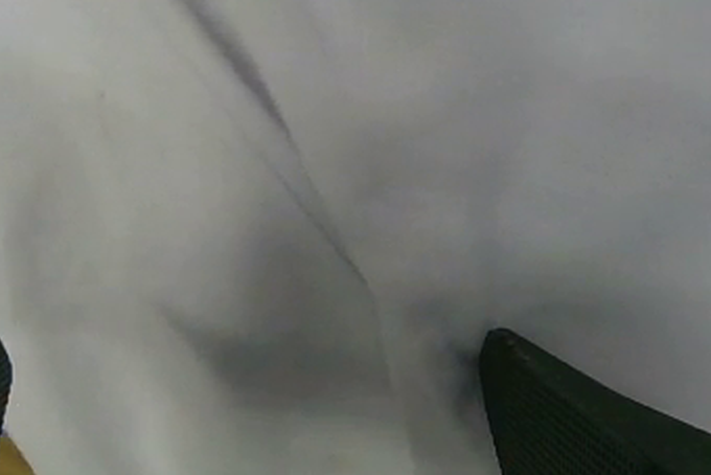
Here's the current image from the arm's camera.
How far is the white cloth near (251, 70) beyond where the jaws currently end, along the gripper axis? Around 39 millimeters forward.
